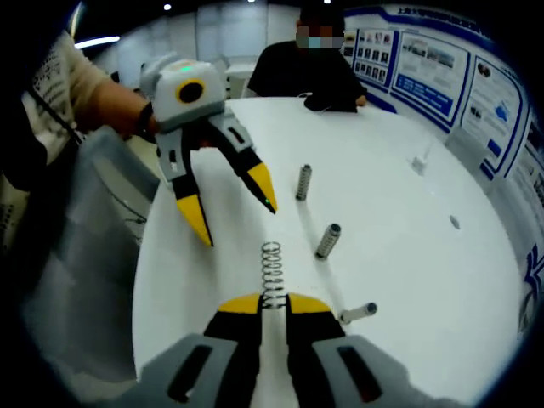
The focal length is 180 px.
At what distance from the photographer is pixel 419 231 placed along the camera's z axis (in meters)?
0.23

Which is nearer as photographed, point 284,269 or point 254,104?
point 284,269

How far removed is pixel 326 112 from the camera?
539 millimetres

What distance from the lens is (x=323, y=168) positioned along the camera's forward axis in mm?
316

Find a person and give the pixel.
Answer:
(309, 67)

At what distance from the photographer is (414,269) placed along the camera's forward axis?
187 millimetres

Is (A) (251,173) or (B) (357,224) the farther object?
(B) (357,224)

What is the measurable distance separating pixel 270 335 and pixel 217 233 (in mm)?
138

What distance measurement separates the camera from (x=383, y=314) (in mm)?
153

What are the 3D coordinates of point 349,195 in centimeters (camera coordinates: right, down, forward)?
(12.2, -2.4, 27.4)

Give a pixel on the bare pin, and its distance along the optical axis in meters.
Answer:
(359, 314), 0.122 meters

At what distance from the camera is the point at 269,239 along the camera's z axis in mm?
217

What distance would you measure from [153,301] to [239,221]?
0.502 ft

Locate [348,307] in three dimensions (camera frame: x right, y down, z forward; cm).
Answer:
(8.0, 10.6, 16.4)

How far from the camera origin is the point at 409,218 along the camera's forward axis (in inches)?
9.76

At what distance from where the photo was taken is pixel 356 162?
13.33 inches

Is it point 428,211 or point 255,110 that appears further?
point 255,110

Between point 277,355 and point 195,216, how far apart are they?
0.501 ft

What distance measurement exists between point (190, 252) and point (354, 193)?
0.26 metres
